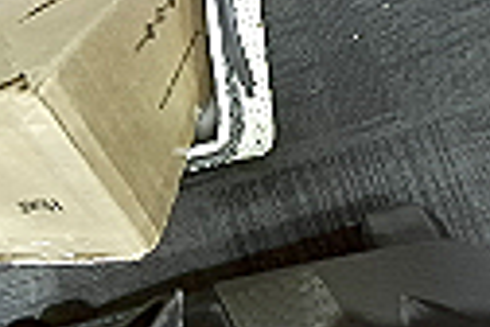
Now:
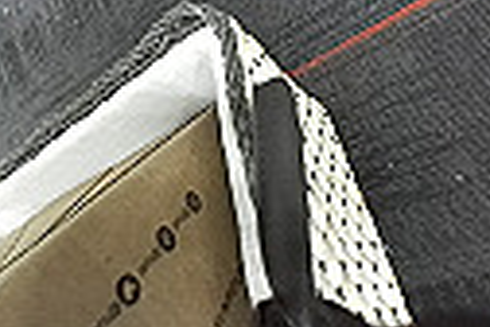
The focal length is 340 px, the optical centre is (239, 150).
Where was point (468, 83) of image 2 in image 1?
[325, 24]
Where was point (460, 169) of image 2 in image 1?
[315, 83]
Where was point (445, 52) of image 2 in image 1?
[313, 1]
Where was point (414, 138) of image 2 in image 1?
[288, 60]
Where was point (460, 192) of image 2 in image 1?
[314, 100]
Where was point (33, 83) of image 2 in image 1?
out of view
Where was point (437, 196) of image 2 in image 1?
[299, 103]
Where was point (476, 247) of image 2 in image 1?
[320, 138]
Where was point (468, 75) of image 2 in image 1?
[326, 19]
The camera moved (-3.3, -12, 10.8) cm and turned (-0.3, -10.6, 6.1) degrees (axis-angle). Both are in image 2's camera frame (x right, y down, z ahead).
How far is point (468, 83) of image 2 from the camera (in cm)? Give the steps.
In image 1: (325, 24)
Lens distortion: small
Without the rotation = (325, 24) rotated by (0.3, 10.6, -6.1) degrees = (381, 1)
Disparity in x = 381 − 468 = -87 px
Pixels from centre = 381 − 239 = 142 px
Depth = (focal length × move right − pixels from centre × move ahead) / disparity = (340 × (-3.3) − 142 × 10.8) / (-87) = (-1122 − 1533.6) / (-87) = -2655.6 / (-87) = 30.5 cm
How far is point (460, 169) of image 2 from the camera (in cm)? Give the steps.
In image 1: (315, 83)
Lens distortion: small
Without the rotation = (315, 83) rotated by (0.3, 10.6, -6.1) degrees = (376, 65)
Disparity in y = 65 − 169 = -104 px
Pixels from centre = 65 − 150 = -85 px
Depth = (focal length × move down − pixels from centre × move ahead) / disparity = (340 × (-12) − (-85) × 10.8) / (-104) = (-4080 − (-918)) / (-104) = -3162 / (-104) = 30.4 cm
